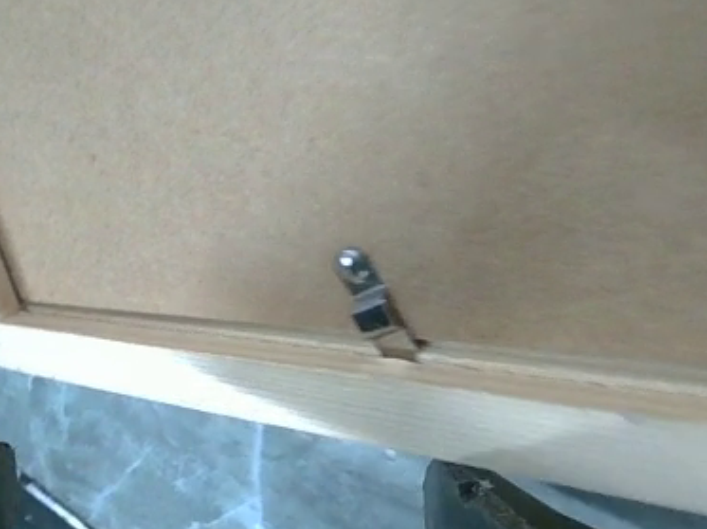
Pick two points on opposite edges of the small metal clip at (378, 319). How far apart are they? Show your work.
Real size ≈ 2.2 cm
Opposite edges: (339, 251), (402, 359)
Apparent size = √((402 − 339)² + (359 − 251)²) = 125 px
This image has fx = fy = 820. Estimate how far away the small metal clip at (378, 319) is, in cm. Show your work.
Distance from the camera = focal length × real size ÷ apparent size = 820 × 2.2 ÷ 125 = 14.4 cm
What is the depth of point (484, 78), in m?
0.112
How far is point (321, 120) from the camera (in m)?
0.131
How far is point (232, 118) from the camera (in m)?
0.141
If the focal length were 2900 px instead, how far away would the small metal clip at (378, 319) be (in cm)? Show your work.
Distance from the camera = focal length × real size ÷ apparent size = 2900 × 2.2 ÷ 125 = 51.0 cm
